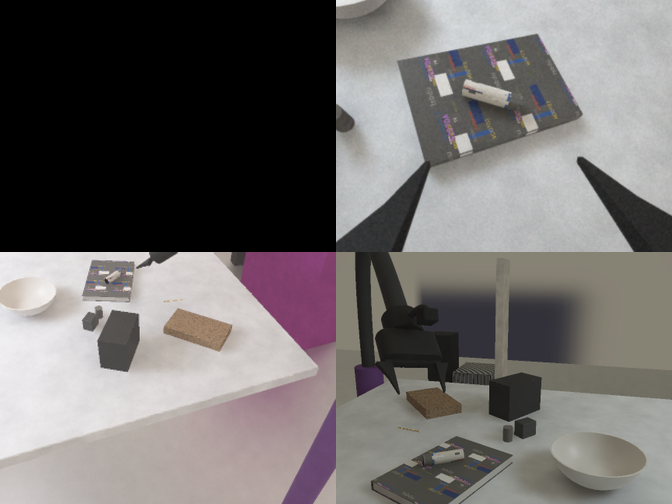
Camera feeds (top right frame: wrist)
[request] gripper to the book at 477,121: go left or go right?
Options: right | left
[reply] left
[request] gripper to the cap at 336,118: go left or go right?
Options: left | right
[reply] left
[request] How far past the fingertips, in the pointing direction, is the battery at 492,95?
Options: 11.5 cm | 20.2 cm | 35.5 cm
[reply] 11.5 cm
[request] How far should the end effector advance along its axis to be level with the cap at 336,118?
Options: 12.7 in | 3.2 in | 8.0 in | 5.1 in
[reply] 3.2 in
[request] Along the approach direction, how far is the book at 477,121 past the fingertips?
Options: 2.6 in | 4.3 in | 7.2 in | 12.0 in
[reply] 4.3 in
